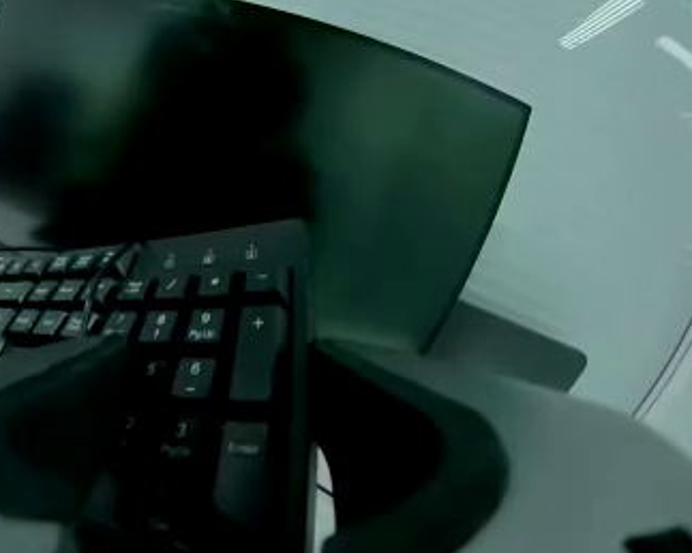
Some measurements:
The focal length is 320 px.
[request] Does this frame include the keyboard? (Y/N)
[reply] Y
